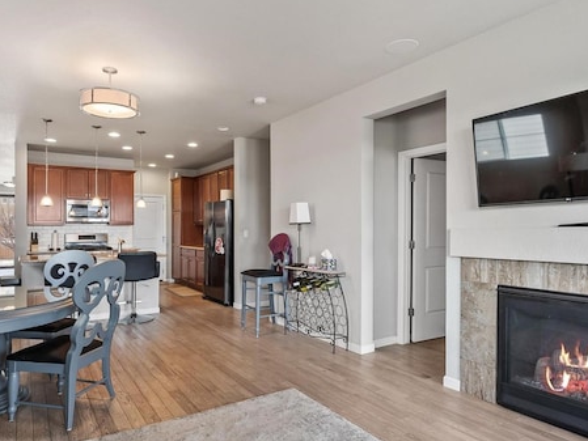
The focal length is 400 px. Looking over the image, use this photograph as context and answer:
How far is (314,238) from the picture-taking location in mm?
4935

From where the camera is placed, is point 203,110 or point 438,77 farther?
point 203,110

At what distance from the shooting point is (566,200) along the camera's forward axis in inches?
105

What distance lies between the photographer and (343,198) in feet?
14.7

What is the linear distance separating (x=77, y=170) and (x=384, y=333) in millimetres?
5943

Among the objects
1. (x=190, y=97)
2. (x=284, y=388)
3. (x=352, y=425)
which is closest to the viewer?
(x=352, y=425)

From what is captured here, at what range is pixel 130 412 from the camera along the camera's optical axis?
9.10 feet

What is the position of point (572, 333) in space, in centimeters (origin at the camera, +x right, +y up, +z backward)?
(178, -72, -272)

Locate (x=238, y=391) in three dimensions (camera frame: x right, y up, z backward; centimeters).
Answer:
(-45, -137, -320)

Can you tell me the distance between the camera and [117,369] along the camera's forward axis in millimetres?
3623

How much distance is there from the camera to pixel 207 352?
13.8ft

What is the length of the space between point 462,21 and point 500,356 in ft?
7.95

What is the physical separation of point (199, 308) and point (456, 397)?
4.33 m

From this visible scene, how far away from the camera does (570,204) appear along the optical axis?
2.70 m

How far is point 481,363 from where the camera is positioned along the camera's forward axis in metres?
3.17

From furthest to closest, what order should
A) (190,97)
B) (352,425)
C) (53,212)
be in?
1. (53,212)
2. (190,97)
3. (352,425)

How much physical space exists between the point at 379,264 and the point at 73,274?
3124 mm

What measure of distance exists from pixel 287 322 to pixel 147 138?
146 inches

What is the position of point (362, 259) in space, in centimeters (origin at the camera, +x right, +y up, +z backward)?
(70, -41, -426)

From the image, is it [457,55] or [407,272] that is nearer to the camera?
[457,55]

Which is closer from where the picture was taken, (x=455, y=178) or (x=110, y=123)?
(x=455, y=178)

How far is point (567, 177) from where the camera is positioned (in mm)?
2638

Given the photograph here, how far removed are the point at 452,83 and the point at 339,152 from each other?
145 centimetres
